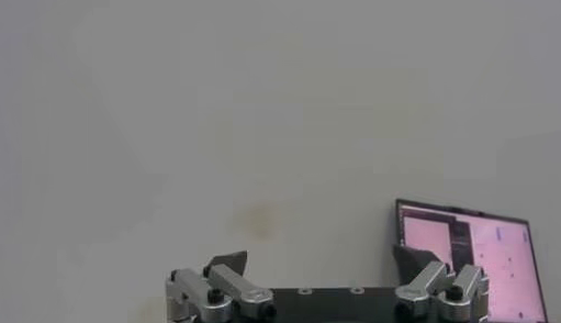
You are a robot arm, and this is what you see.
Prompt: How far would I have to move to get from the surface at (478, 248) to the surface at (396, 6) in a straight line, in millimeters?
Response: Close to 562 millimeters.

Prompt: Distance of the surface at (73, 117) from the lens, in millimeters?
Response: Around 682 millimeters.

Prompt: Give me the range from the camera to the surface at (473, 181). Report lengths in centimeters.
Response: Somewhere near 79.8 centimeters.

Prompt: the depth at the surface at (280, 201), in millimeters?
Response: Close to 712 millimeters.

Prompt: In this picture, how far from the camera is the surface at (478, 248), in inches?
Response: Maybe 29.3 inches.

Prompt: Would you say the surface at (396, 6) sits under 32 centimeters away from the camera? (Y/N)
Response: N

